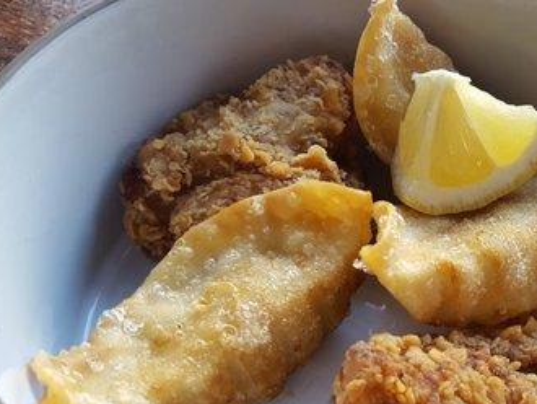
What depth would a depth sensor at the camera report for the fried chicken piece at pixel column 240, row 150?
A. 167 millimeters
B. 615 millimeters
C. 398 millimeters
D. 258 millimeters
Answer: C. 398 millimeters
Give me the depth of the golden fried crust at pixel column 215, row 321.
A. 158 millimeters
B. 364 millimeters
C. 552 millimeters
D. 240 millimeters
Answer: B. 364 millimeters
